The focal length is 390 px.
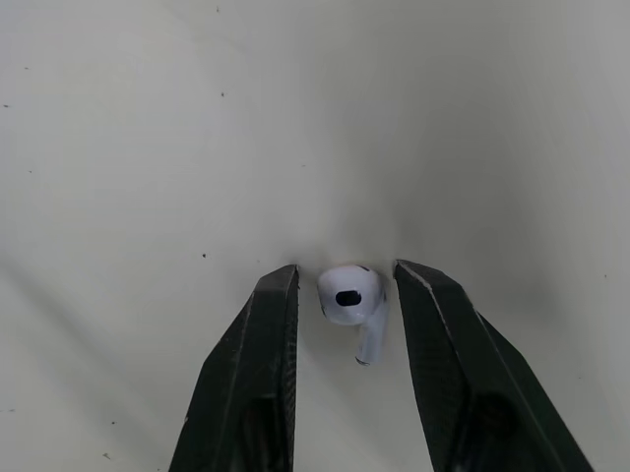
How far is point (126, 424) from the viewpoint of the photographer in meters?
0.122

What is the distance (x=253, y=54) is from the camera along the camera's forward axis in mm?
83

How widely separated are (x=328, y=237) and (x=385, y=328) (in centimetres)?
3.0

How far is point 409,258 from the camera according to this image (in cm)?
10.0

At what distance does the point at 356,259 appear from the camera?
0.100 m

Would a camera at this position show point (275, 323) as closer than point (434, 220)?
Yes

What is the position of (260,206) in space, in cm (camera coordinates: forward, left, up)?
(9.5, 1.4, 0.8)

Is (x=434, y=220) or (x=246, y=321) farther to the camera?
(x=434, y=220)

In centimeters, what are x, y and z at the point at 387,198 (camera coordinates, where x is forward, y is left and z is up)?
(9.4, -1.7, 1.0)

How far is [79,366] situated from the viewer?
0.115 meters

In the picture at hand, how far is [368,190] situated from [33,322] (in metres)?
0.101

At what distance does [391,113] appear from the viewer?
3.41 inches

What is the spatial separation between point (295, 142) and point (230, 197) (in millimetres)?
21

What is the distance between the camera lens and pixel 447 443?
0.220 ft

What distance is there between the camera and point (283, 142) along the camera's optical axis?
0.090 metres

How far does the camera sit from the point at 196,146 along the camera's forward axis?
9.0 cm

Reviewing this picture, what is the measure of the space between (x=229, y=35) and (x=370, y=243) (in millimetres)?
58

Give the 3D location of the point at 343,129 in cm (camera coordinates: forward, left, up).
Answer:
(8.8, -0.6, 2.5)

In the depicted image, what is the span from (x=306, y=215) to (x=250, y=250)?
17 mm

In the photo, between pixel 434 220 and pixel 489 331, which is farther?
pixel 434 220

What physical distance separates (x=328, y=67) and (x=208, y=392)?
0.227ft
